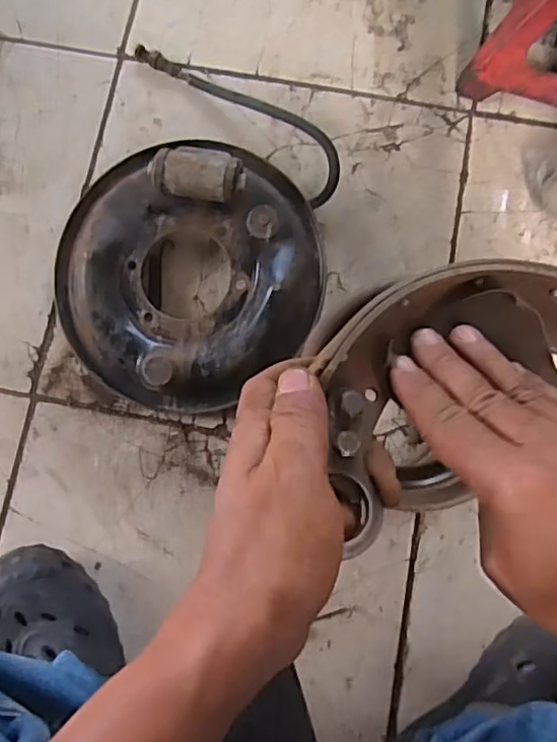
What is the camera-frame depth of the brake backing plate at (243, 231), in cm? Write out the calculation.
Edges: (190, 139), (190, 414)
Real size across the view ~ 28.3 cm
Apparent size = 414 - 139 = 275 px
Focal length ~ 610 px
Distance = focal length * real size / apparent size = 610 * 28.3 / 275 = 62.8 cm
